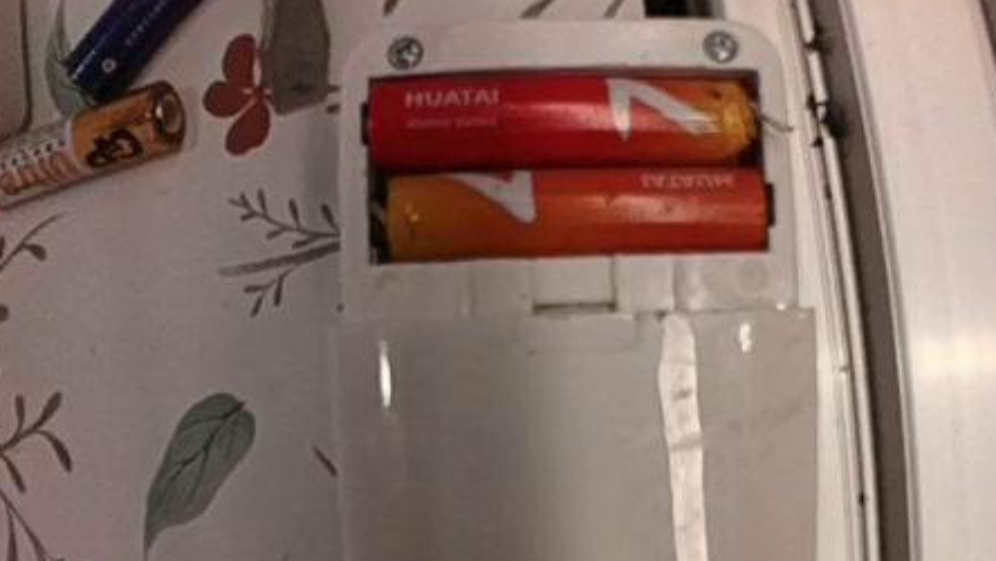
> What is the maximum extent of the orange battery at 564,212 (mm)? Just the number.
43
